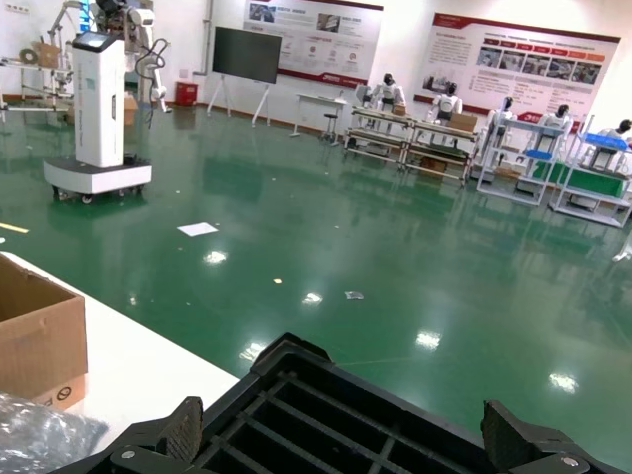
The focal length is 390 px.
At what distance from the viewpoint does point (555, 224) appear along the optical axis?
16.917 feet

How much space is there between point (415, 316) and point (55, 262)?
2062mm

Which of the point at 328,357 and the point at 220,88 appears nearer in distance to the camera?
the point at 328,357

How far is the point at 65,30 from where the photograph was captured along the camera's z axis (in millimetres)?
5965

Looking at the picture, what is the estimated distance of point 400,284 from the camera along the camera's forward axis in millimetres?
2690

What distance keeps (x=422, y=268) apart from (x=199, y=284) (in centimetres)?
167.5

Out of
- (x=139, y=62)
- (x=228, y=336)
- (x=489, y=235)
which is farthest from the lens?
(x=489, y=235)

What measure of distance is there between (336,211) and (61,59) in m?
4.16

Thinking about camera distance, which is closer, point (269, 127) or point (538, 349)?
point (538, 349)

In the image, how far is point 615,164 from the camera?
5504mm

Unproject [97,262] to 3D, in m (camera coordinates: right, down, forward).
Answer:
(-1.249, 0.146, 2.232)

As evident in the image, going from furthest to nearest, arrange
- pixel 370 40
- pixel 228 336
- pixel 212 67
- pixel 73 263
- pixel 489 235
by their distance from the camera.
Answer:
1. pixel 212 67
2. pixel 370 40
3. pixel 489 235
4. pixel 73 263
5. pixel 228 336

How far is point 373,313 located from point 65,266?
1.74m

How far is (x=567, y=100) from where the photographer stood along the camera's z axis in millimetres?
5792

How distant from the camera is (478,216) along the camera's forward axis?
15.859ft

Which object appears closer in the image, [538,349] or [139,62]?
[538,349]

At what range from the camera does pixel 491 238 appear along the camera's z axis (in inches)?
161.24

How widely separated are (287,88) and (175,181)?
14.269 feet

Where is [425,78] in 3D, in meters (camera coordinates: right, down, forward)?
(1.827, -2.643, 6.517)

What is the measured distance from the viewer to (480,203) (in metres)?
5.50

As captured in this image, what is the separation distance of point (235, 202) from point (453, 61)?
4677 millimetres

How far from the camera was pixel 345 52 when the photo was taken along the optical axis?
22.765ft

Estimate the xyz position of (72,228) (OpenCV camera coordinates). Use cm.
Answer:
(-161.1, -5.6, 258.1)
